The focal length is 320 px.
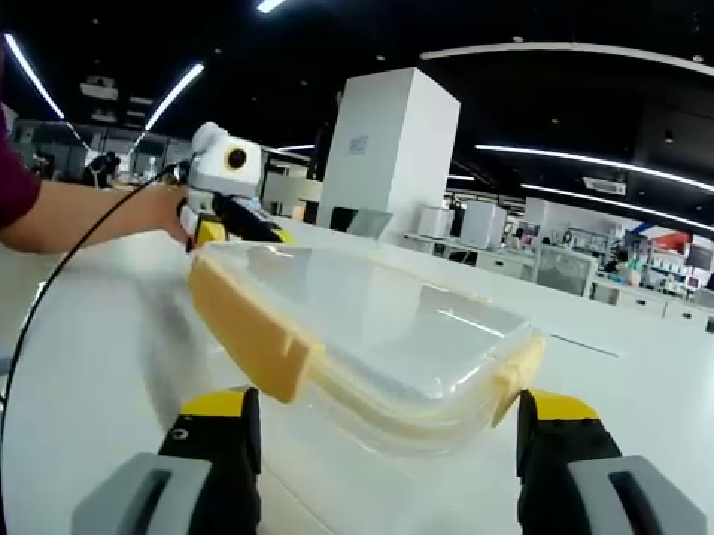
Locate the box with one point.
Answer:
[371, 342]

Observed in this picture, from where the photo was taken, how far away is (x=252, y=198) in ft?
1.17

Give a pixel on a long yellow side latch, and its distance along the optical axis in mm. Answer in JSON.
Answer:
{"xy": [252, 327], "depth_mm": 117}

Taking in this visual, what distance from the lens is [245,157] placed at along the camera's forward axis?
317 millimetres

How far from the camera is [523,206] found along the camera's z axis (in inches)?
210.85

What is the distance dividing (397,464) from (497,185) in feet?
20.02

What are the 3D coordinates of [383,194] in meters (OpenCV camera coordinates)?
(0.282, -0.783, 3.305)

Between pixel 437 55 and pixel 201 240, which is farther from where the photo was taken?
pixel 437 55

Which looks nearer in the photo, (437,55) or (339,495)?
(339,495)

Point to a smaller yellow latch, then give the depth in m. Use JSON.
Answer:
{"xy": [519, 376], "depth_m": 0.105}

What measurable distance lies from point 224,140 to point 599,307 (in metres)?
0.99

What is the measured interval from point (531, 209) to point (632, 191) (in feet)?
7.61

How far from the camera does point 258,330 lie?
4.52 inches

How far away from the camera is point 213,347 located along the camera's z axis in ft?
0.78

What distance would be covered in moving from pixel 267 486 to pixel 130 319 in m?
0.21

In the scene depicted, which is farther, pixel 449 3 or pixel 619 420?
pixel 449 3

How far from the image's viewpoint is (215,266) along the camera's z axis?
0.490 feet

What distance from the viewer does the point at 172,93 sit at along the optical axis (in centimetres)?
433.7

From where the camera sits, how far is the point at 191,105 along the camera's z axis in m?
5.03

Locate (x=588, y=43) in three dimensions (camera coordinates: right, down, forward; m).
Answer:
(1.969, -1.981, 1.659)
